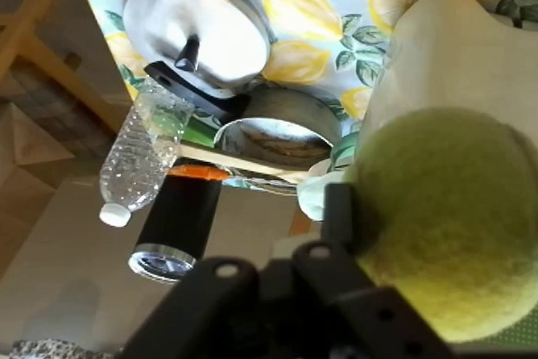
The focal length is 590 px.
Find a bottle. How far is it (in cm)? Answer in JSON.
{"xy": [142, 156], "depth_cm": 66.0}
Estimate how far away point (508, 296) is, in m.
0.143
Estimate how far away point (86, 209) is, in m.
2.046
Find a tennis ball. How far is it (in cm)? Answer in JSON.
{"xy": [450, 176], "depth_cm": 14.2}
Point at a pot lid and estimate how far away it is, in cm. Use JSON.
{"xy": [196, 27], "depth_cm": 61.6}
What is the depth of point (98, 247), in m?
1.968
